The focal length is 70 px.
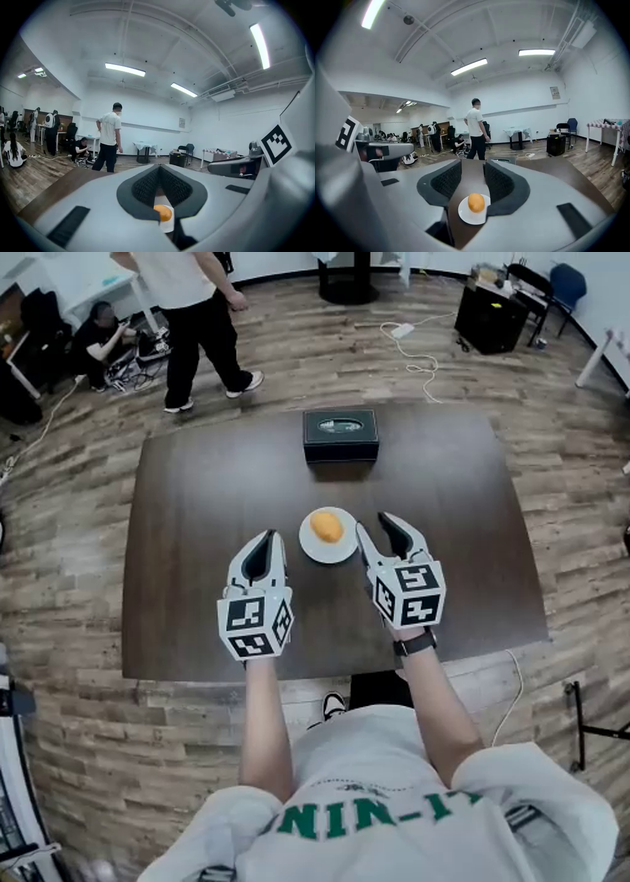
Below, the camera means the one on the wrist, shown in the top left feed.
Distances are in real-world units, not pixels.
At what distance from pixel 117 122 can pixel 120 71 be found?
268.4 centimetres

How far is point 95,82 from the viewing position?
270.3cm

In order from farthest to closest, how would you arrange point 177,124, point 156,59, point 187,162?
point 177,124 > point 187,162 > point 156,59

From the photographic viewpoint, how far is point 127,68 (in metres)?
1.829

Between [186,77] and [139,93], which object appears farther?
[139,93]

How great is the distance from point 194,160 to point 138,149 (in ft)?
9.914

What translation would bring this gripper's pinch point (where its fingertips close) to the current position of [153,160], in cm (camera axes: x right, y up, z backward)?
(-27.3, -149.6, -314.1)

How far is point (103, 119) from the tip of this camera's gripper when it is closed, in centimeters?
162.8

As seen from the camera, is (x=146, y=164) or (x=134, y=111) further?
(x=134, y=111)

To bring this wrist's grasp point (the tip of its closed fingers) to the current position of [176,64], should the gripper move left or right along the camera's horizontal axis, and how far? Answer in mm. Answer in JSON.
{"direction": "right", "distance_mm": 598}

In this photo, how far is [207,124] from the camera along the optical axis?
3715 mm

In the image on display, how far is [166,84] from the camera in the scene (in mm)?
3345

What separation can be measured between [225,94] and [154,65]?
10.302 ft

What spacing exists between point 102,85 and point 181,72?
12.057 ft

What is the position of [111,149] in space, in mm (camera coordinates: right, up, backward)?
(-932, -442, -1266)

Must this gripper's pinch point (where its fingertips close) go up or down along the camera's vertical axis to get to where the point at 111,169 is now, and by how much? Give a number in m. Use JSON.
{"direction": "down", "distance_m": 0.827}

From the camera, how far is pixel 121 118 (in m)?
3.241

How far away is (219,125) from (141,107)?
4007mm

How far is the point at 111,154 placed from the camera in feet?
4.161

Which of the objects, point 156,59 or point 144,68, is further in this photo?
point 144,68

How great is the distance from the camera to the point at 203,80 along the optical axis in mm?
2648

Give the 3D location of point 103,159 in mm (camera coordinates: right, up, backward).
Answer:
(-1196, -705, -1314)

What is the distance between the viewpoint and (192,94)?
2887 mm

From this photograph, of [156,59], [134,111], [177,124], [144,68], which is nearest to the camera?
[156,59]

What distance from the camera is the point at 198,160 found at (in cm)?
356.9

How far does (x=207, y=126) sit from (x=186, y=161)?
217.4 centimetres

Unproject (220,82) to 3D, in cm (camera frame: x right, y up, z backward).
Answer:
(275.4, 198.0, -246.6)
